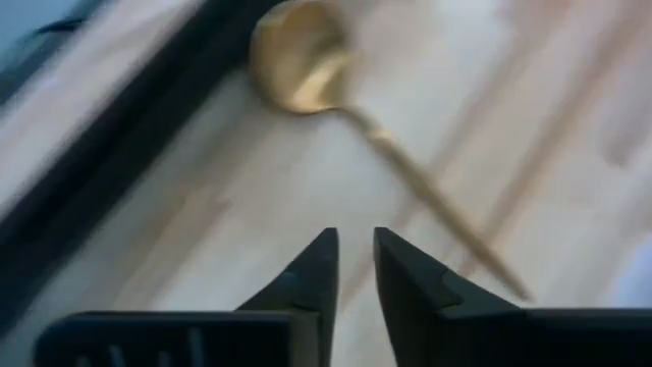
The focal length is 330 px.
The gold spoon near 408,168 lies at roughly 14.1 centimeters from the camera.
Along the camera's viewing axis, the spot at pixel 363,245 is 13.8 centimeters out.
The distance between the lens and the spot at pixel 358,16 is 13.1 centimeters.
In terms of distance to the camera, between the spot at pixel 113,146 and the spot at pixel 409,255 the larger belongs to the spot at pixel 113,146.
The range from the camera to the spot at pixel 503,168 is 15.4 centimeters.
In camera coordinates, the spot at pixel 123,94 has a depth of 10.1 centimeters.
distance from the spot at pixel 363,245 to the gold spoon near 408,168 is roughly 3.8 centimeters
